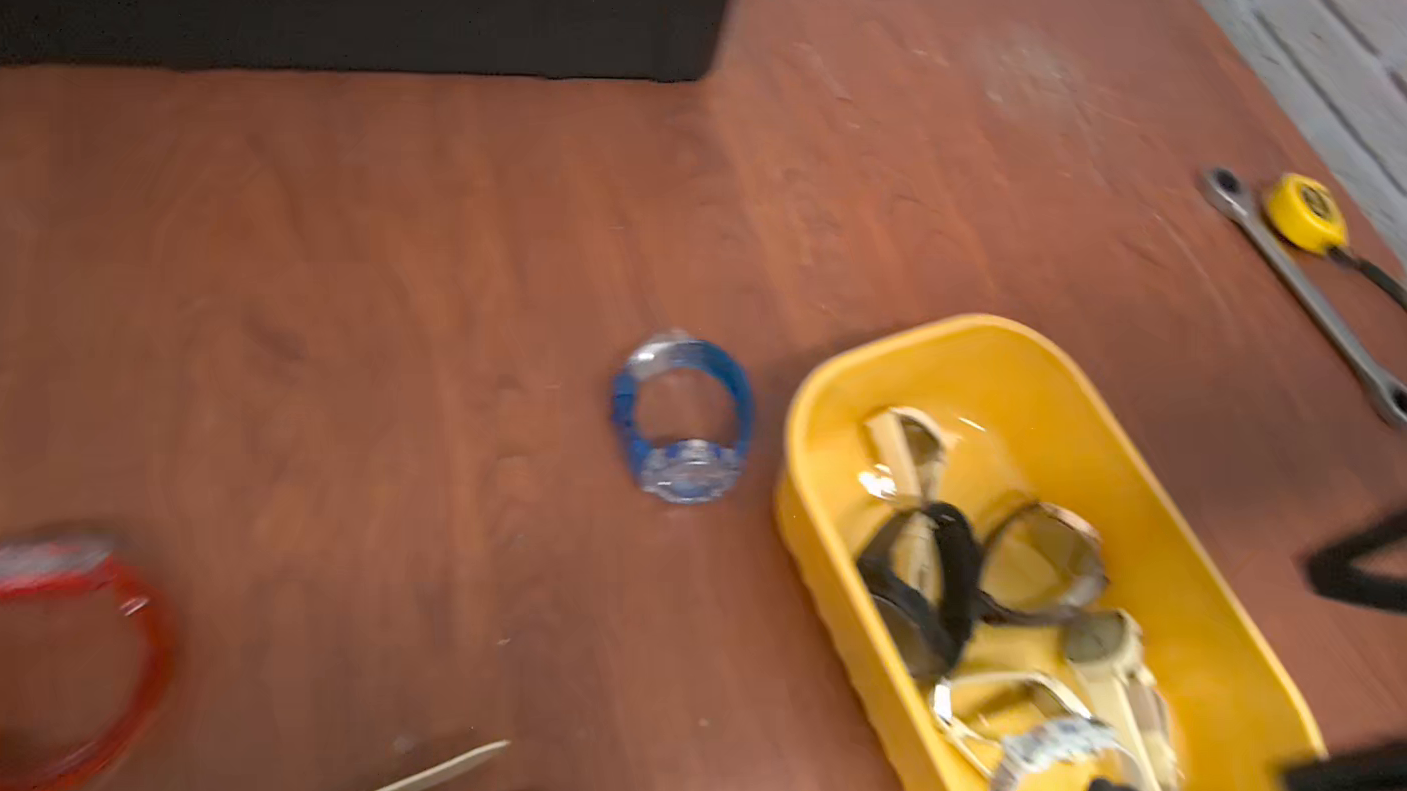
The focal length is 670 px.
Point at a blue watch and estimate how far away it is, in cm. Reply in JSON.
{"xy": [688, 470], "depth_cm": 29.1}
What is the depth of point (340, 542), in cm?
26.8
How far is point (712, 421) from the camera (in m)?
0.332
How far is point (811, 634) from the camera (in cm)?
29.9
